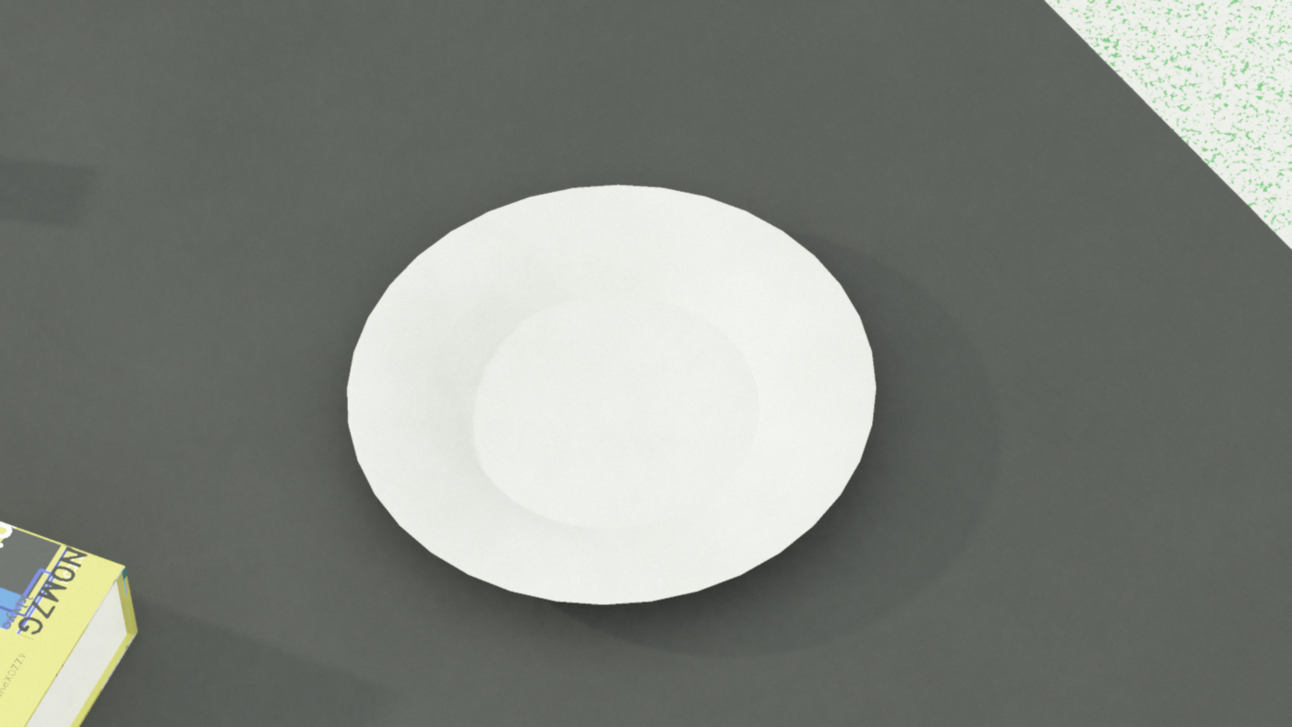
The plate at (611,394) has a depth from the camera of 147 centimeters.
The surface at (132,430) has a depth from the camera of 147 centimeters.
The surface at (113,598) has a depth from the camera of 141 centimeters.
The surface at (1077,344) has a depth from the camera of 148 centimeters.
